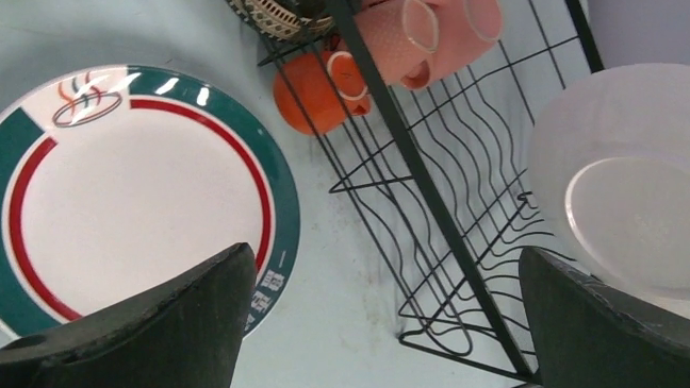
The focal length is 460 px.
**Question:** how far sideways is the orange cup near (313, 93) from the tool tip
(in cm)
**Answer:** 5.4 centimetres left, more or less.

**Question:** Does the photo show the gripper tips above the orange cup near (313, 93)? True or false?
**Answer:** False.

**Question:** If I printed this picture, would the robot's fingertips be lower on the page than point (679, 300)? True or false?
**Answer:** False.

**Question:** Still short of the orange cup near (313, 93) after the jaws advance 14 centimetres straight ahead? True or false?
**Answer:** True.

